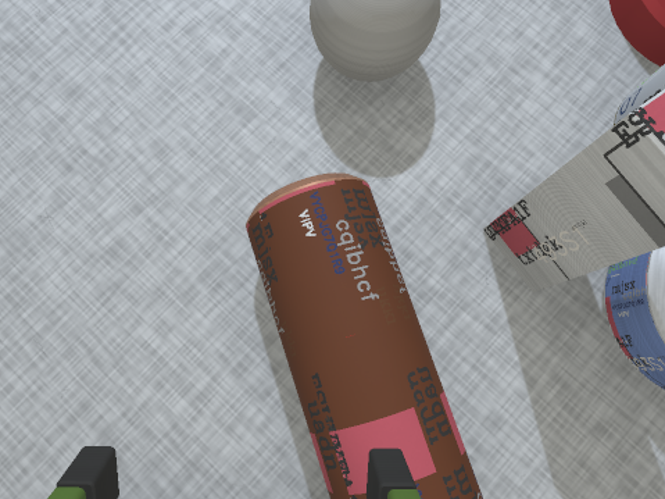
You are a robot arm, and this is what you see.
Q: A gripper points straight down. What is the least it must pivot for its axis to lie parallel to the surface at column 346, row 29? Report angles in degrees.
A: 28
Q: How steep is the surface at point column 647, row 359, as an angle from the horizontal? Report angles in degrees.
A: 90
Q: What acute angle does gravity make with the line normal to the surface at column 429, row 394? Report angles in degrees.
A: 41
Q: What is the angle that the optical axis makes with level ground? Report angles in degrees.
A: 75
